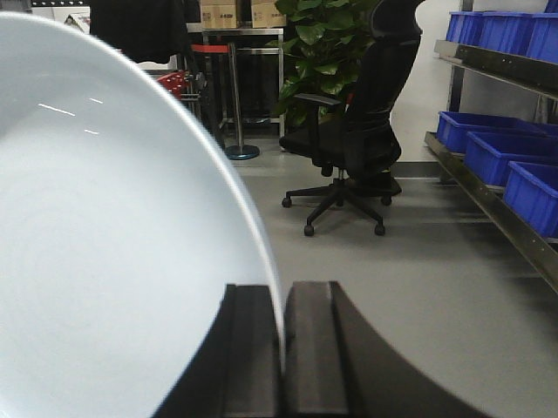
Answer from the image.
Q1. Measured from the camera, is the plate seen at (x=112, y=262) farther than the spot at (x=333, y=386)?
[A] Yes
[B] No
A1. A

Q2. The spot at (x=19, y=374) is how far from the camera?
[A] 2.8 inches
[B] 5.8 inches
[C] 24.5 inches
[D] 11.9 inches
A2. B

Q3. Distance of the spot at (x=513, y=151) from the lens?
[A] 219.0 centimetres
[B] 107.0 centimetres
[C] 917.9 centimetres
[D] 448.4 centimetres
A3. A

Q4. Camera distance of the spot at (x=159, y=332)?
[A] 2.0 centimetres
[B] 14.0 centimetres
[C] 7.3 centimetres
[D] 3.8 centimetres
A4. B

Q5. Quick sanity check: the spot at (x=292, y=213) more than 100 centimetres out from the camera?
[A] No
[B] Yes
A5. B

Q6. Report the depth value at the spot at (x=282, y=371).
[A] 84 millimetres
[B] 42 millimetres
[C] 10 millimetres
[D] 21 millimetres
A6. A

